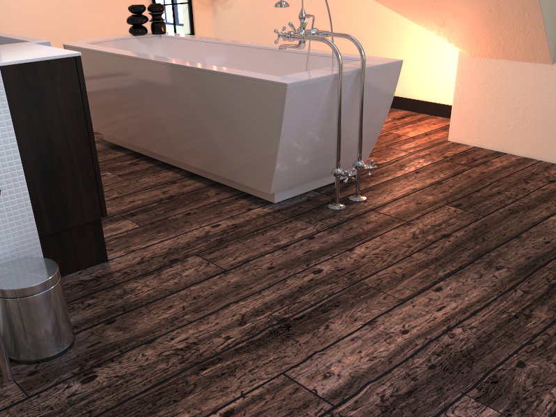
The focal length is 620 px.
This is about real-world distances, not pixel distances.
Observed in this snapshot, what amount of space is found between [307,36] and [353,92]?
0.34 m

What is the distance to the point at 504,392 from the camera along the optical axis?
178 centimetres

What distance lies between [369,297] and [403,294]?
130mm

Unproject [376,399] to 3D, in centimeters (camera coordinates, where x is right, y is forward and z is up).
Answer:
(28, 175, -54)

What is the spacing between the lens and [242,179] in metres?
3.12

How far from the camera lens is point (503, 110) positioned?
148 inches

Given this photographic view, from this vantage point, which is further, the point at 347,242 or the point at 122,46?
the point at 122,46

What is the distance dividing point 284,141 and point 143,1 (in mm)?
3700

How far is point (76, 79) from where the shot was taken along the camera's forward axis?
2.22 meters

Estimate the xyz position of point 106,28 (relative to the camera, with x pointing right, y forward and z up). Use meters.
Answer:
(-1.57, 5.66, 1.64)

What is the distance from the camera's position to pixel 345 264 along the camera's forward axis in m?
2.51

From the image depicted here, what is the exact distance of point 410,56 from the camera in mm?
4778

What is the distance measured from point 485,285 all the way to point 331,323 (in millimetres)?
643

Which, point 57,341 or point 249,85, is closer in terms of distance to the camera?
point 57,341

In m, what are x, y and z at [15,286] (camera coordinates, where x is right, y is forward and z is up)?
(-0.77, 1.80, -0.23)

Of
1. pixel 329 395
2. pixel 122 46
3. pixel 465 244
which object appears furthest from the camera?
pixel 122 46

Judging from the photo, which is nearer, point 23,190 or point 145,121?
point 23,190

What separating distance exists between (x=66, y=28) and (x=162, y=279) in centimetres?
379

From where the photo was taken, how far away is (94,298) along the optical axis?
2284 mm

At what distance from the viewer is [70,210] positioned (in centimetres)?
236

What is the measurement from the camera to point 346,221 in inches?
115

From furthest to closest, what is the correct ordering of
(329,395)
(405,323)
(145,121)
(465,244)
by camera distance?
(145,121) → (465,244) → (405,323) → (329,395)

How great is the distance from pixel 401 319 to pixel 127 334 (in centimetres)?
93
